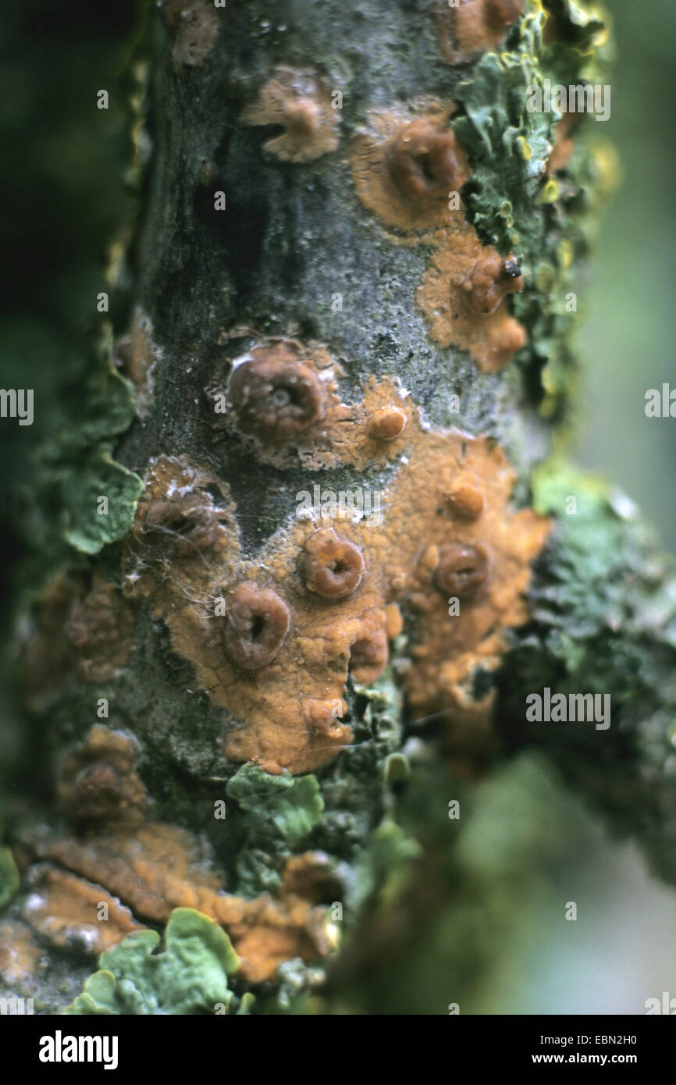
[INFO] the fungal fruiting body located at <343, 587> measured width: 14 mm
[INFO] the fungal fruiting body located at <343, 587> depth estimate: 47 mm
[INFO] point-to-point distance the fungal fruiting body located at <343, 587>–the green foliose lichen located at <166, 973>: 16 mm
[INFO] the brown fungal disc located at <275, 394> depth: 46 mm
